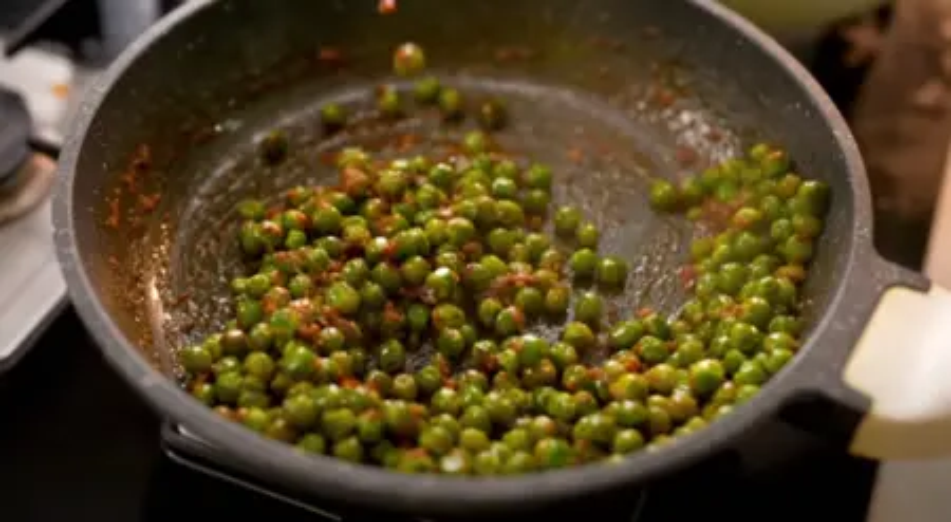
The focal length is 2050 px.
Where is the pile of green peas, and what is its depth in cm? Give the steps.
Location: (497, 311)
Opposite edges: (180, 356), (802, 280)
Size in pixels = √((802 - 180)² + (356 - 280)²) = 627 px
Real size ≈ 18.0 cm
Depth = focal length · real size / size in pixels = 2050 · 18.0 / 627 = 58.9 cm
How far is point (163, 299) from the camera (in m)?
0.595
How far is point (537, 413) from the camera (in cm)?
57.0
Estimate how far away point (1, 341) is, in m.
0.597
